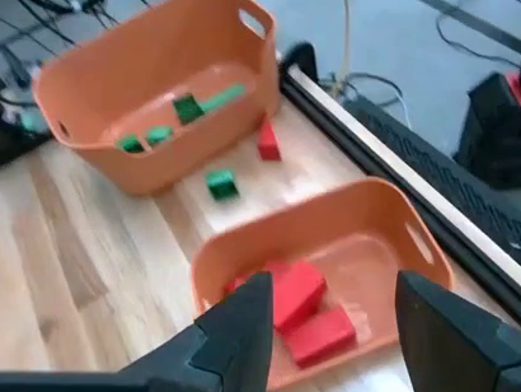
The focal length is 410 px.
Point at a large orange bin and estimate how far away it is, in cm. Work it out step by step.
Pixel: (108, 77)
Opposite edges: (132, 18), (209, 161)
Apparent span = sqrt((209 - 132)**2 + (161 - 18)**2) = 162 px
Real span ~ 21.1 cm
Depth = focal length * real span / apparent span = 410 * 21.1 / 162 = 53.4 cm
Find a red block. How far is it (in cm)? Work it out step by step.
Pixel: (268, 143)
Opposite edges: (263, 120), (271, 160)
Apparent span = sqrt((271 - 263)**2 + (160 - 120)**2) = 41 px
Real span ~ 5.2 cm
Depth = focal length * real span / apparent span = 410 * 5.2 / 41 = 52.0 cm
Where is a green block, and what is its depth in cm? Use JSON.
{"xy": [219, 183], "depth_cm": 48.7}
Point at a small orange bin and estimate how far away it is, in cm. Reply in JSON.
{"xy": [413, 243], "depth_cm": 37.9}
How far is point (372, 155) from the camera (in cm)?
48.1
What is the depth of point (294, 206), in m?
0.381
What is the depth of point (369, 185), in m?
0.387
